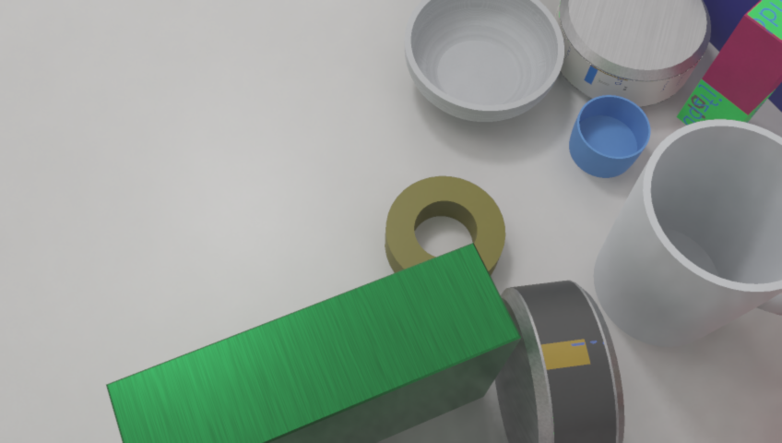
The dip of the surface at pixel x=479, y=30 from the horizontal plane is 35 degrees.
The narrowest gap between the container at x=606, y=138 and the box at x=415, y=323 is 12 cm.
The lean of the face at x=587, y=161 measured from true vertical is 3 degrees.
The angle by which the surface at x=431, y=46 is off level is 40 degrees.
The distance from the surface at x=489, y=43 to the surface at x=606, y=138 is 9 cm.
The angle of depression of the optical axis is 65 degrees.
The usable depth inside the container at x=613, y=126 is 2 cm.
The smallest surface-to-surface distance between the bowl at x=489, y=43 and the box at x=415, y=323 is 11 cm.
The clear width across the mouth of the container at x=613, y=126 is 4 cm.
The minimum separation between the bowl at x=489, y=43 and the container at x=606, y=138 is 2 cm.
